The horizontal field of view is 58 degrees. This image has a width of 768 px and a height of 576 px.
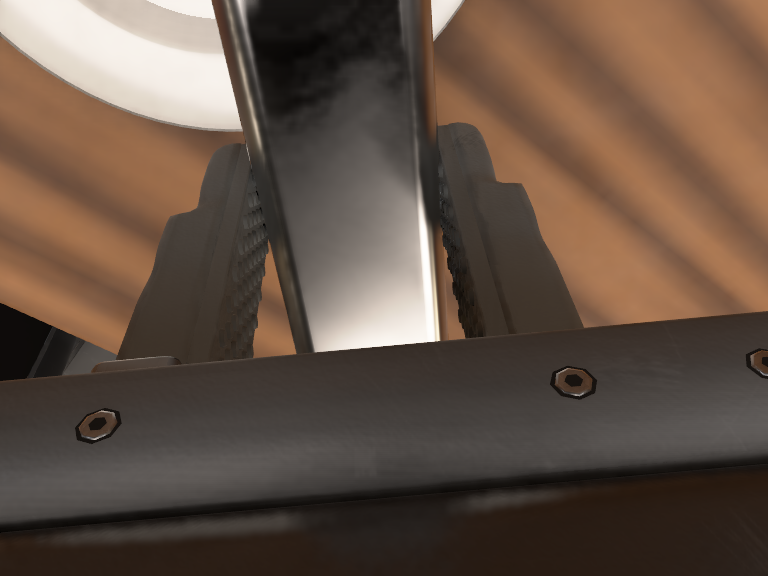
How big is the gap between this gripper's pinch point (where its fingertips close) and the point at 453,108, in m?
0.165

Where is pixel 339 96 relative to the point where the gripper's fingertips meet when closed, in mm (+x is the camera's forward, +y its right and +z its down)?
(-30, 0, -9)

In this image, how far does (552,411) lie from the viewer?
69 millimetres

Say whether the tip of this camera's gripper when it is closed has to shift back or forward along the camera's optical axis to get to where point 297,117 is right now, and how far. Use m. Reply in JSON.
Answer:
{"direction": "back", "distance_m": 0.028}

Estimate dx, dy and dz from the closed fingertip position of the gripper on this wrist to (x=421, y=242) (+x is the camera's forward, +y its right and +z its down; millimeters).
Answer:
(-8, 16, 17)

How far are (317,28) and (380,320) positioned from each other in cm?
7.0

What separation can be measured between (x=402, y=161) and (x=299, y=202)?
0.077 feet

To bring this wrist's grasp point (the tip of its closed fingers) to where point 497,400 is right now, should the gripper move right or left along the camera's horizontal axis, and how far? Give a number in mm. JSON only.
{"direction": "right", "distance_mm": 20}

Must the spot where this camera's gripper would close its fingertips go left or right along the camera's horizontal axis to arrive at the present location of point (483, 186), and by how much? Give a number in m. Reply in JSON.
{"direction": "right", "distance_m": 0.027}

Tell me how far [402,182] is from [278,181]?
0.026 m

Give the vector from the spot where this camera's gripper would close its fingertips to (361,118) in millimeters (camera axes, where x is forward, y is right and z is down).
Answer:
(-27, 4, -6)

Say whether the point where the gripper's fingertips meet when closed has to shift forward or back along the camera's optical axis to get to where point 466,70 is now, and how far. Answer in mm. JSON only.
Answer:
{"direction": "forward", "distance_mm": 140}

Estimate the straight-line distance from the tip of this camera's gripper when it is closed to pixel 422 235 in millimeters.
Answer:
25

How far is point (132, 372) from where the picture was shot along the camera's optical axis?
0.259ft

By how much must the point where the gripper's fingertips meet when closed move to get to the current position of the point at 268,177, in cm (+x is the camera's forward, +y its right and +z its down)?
(-2.0, -1.6, 0.4)

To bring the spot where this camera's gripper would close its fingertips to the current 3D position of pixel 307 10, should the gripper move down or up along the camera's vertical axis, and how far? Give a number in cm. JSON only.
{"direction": "up", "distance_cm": 2.2}

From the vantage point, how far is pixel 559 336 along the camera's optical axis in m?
0.078

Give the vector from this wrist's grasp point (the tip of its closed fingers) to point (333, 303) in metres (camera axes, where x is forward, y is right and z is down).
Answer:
(0.001, -0.004, 0.031)

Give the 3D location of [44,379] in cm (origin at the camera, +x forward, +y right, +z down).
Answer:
(7.9, -3.9, 1.1)

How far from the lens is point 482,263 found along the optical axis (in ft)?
0.368
